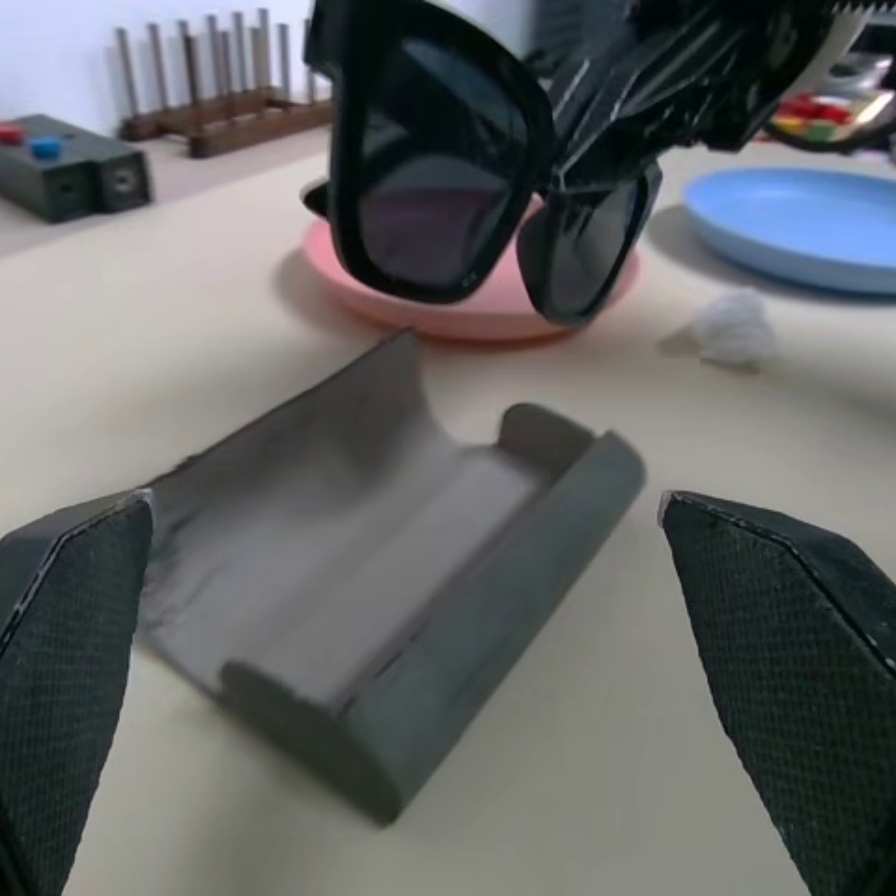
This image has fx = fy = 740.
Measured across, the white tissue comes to 3.3 centimetres.
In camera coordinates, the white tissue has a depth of 34.5 centimetres.
